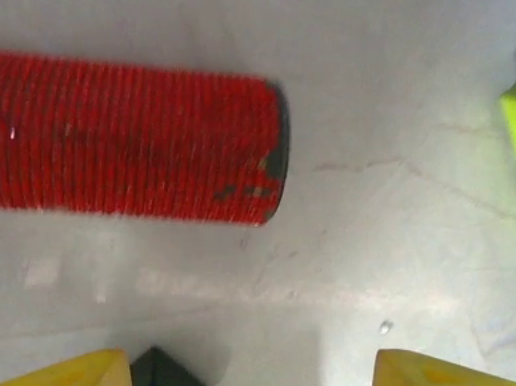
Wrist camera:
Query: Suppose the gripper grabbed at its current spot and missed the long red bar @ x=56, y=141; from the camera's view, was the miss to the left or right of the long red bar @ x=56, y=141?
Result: Right.
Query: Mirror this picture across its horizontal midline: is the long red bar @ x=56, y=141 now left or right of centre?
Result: Left.
